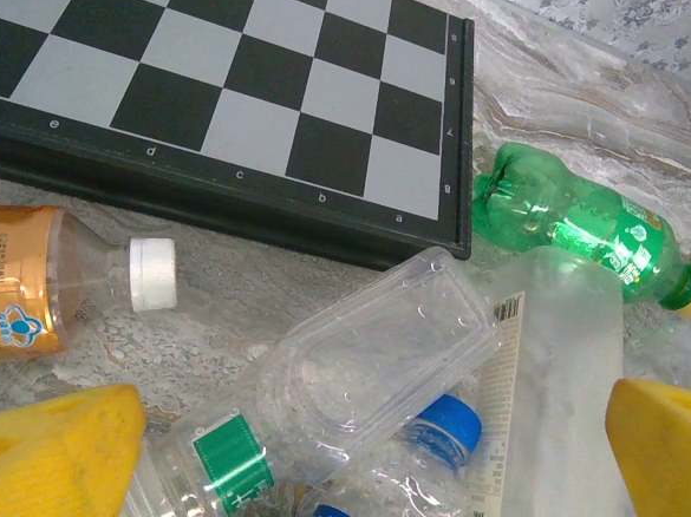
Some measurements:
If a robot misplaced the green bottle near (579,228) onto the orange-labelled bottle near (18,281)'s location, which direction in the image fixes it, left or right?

Right.

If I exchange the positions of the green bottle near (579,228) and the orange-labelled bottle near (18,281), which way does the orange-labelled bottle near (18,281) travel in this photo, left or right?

Right.

